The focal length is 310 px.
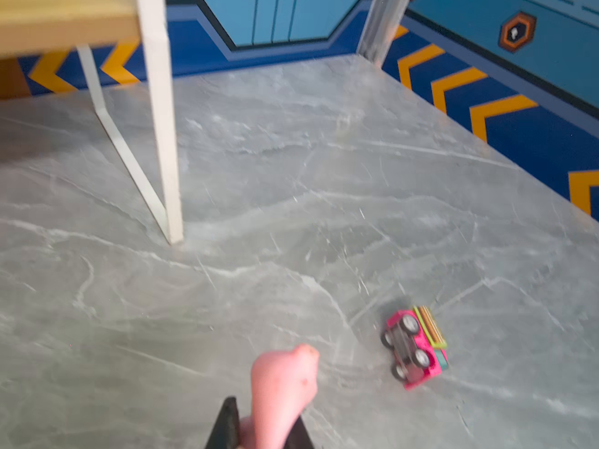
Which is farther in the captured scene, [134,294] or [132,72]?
[132,72]

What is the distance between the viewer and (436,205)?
37.1 cm

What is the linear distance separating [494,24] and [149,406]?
2.075 feet

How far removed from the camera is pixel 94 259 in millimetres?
223

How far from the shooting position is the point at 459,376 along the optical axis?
0.803ft

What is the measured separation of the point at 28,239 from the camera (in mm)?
218

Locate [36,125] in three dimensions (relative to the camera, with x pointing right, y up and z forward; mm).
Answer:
(-282, 100, 298)

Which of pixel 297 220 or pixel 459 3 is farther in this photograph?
pixel 459 3

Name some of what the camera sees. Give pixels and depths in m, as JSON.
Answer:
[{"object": "pink pig", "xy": [285, 386], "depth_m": 0.081}]

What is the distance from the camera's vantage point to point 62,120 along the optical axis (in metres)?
0.31

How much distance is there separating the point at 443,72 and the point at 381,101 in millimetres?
156

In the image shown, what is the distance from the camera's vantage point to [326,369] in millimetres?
220

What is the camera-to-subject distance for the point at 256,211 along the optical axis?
0.30 meters

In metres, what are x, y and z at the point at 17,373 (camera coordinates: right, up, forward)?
(-0.174, -0.086, 0.164)

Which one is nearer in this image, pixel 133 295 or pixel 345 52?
pixel 133 295

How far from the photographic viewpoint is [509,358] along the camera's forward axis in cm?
26.7

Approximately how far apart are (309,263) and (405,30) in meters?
0.53

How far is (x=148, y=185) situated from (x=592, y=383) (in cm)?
40.6
